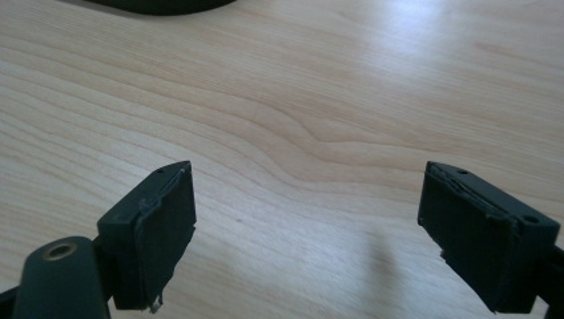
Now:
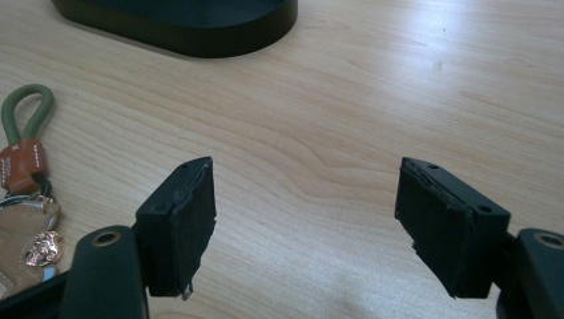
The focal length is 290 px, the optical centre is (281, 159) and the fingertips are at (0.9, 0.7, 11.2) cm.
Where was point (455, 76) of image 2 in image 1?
[467, 25]
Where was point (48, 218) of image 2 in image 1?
out of view
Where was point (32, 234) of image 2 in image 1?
out of view
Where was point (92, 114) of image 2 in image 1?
[14, 91]
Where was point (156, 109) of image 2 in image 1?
[99, 81]
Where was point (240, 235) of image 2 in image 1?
[209, 238]
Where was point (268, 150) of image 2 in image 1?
[243, 125]
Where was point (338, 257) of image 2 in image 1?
[341, 259]
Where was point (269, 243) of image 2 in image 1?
[249, 247]
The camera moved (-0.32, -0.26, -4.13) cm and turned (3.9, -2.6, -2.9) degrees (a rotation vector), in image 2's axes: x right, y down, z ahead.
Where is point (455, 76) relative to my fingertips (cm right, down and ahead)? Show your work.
In image 1: (467, 25)
Lens distortion: small
Without the rotation = (467, 25) rotated by (-3.9, 2.6, 2.9) degrees = (487, 54)
Parallax in x = 487 − 455 = 32 px
Pixels from centre = 487 − 281 = 206 px
Depth = (focal length × move right − pixels from centre × move ahead) ÷ parallax = (290 × (-0.32) − 206 × (-4.13)) ÷ 32 = (-92.8 − (-850.78)) ÷ 32 = 757.98 ÷ 32 = 23.7 cm
Right of the camera ≈ 14.4 cm
Down from the camera ≈ -6.8 cm
Offset = (right, down, depth) − fingertips = (14.4, -6.8, 23.7) − (0.9, 0.7, 11.2) = (13.5, -7.5, 12.5) cm
Between the fingers? no
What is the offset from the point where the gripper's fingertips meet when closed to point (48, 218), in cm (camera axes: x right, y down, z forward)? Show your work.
In image 1: out of view, so can't triangulate
Estimated depth ≈ 16.5 cm
Right of the camera = (x − centre x) × depth ÷ focal length = (48 − 281) × 16.5 ÷ 290 = -13.3 cm
Down from the camera = (y − centre y) × depth ÷ focal length = (218 − 159) × 16.5 ÷ 290 = 3.4 cm
Offset = (right, down, depth) − fingertips = (-13.3, 3.4, 16.5) − (0.9, 0.7, 11.2) = (-14.2, 2.7, 5.3) cm
Between the fingers? no
